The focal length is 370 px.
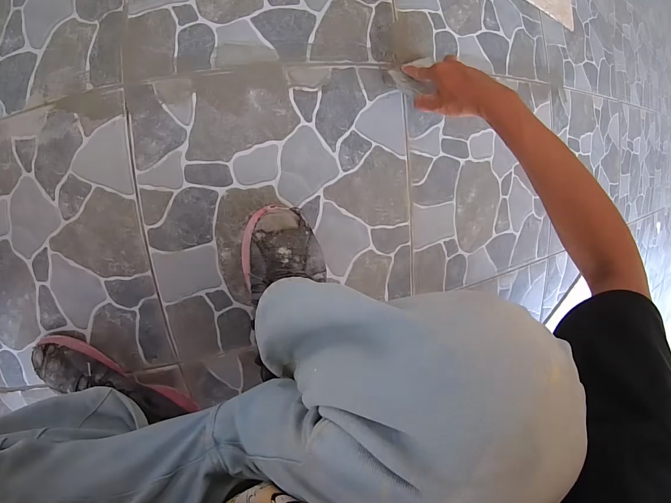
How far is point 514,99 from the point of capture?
0.355m

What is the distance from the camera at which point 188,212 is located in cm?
45.7

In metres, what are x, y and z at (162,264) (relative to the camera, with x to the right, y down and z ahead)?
(-0.235, 0.019, 0.459)

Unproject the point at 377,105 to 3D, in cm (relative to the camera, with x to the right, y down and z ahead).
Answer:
(6.3, -21.9, 51.6)

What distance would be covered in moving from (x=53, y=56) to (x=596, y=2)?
1292 mm

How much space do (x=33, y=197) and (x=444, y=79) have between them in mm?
561

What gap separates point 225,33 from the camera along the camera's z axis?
40.7 cm

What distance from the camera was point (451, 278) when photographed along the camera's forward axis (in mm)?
657

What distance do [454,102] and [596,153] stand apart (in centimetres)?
67.7

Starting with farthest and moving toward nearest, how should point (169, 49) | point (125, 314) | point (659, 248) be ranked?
point (659, 248), point (125, 314), point (169, 49)

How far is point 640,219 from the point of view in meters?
1.007

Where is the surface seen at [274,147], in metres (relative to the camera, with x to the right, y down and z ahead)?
(-0.083, -0.141, 0.476)

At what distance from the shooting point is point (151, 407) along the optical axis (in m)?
0.412

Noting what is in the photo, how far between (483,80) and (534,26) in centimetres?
43.8

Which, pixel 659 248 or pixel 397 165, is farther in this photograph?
pixel 659 248

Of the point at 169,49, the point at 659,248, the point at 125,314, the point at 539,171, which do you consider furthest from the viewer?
the point at 659,248

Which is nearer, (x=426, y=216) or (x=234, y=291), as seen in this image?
(x=234, y=291)

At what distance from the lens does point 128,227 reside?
0.429 m

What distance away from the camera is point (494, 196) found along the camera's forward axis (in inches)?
25.52

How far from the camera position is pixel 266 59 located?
437 millimetres

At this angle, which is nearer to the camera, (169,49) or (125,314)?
(169,49)

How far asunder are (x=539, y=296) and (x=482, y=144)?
0.434 meters

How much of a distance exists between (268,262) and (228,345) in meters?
0.159
